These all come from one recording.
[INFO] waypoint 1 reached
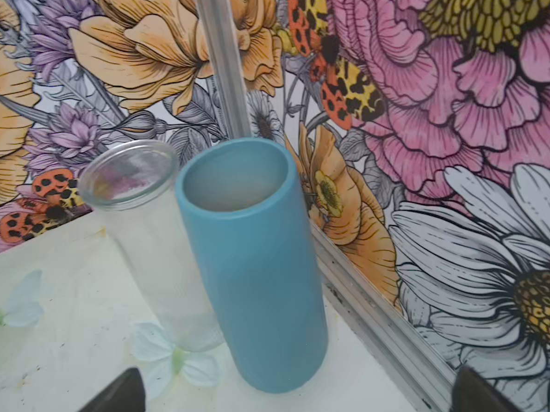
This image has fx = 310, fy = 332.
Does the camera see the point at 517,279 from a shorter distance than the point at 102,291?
yes
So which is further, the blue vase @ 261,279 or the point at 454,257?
the point at 454,257
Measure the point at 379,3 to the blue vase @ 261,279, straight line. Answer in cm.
20.6 cm
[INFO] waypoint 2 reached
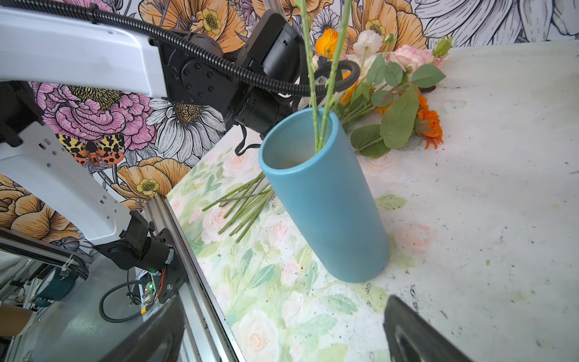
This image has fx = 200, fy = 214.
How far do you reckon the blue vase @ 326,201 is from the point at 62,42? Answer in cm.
28.2 cm
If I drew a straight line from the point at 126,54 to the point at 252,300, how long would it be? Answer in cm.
34.5 cm
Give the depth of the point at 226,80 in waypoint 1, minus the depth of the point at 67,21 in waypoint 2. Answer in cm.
33.0 cm
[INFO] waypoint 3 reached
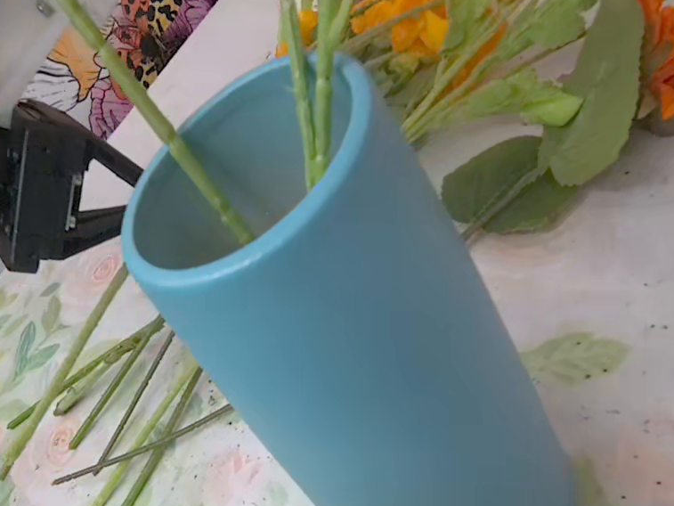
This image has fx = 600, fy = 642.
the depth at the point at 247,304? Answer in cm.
12.9 cm
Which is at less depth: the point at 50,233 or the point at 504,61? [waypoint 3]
the point at 50,233
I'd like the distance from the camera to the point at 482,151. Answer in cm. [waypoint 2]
30.3 cm
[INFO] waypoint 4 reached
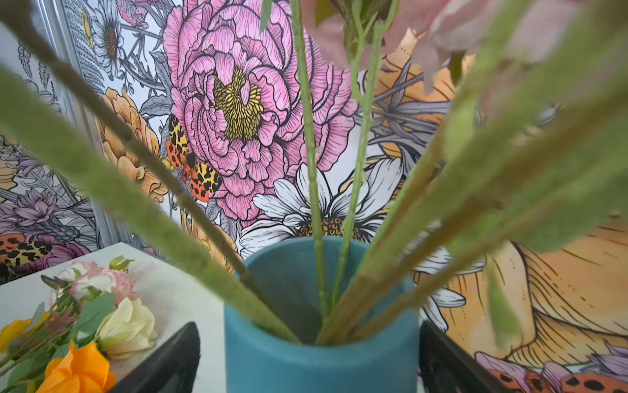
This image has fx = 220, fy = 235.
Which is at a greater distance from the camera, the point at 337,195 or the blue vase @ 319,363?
the point at 337,195
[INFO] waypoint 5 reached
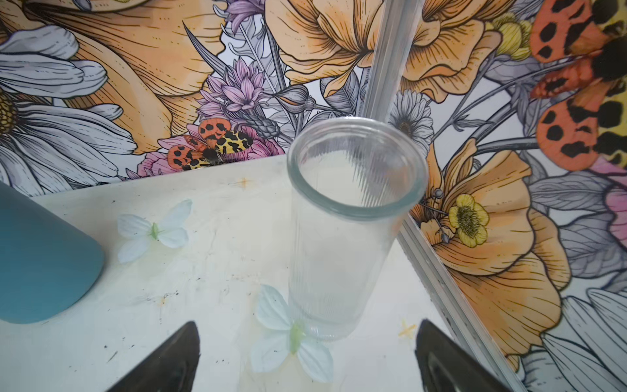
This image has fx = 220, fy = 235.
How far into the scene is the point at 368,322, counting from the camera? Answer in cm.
24.7 cm
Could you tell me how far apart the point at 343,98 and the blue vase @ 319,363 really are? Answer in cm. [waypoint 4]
24.4 cm
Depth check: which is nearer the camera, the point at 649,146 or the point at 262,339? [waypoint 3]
the point at 262,339
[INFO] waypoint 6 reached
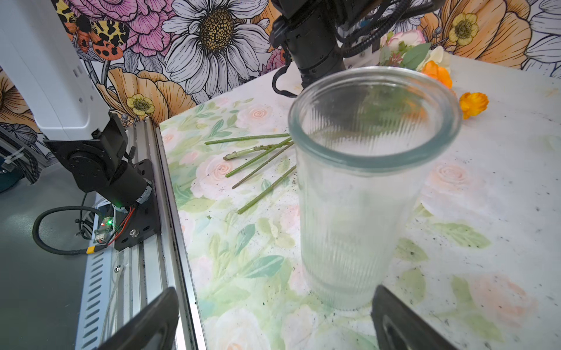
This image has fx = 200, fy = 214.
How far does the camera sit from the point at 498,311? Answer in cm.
18.6 cm
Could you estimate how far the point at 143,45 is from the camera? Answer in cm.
48.8 cm
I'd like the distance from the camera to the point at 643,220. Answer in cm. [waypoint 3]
35.9 cm
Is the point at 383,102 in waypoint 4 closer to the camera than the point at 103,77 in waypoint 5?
yes
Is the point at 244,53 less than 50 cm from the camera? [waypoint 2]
yes
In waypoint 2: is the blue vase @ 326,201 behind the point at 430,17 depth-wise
no
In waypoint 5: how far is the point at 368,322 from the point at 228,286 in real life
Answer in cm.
17.0 cm
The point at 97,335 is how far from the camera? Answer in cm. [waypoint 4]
28.1 cm
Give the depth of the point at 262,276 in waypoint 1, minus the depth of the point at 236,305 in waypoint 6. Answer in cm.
-3.9 cm
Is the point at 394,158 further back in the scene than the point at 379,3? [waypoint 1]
yes
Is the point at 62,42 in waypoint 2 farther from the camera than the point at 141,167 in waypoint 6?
no
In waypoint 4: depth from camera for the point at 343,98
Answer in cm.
24.3 cm
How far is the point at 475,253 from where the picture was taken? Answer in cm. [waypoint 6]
21.8 cm
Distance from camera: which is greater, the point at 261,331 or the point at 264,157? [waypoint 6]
the point at 264,157
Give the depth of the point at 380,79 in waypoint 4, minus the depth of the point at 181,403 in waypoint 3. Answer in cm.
-17.6 cm
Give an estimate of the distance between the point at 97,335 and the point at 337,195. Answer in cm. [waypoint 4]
35.0 cm
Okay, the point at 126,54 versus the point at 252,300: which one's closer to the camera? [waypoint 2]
the point at 126,54
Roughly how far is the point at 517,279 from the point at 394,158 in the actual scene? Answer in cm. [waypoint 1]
13.2 cm
